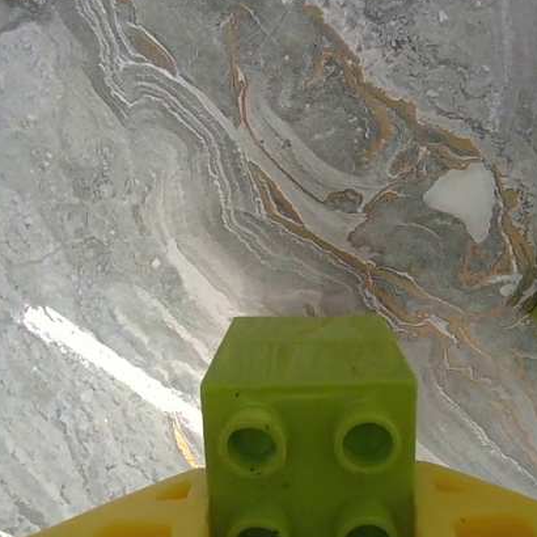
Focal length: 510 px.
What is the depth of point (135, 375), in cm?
15.4
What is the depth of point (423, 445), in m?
0.159
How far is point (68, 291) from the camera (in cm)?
14.8
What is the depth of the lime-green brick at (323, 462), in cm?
7.4
